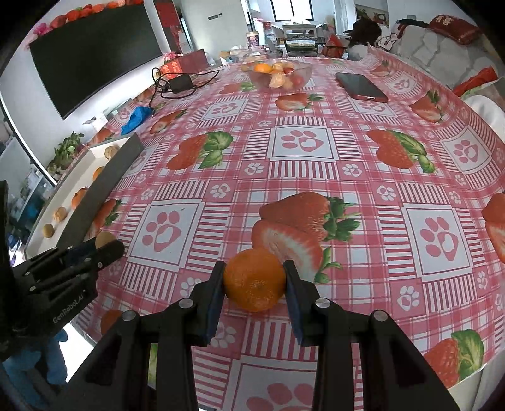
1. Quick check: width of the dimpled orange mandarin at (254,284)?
That'd be about 3.2 centimetres.
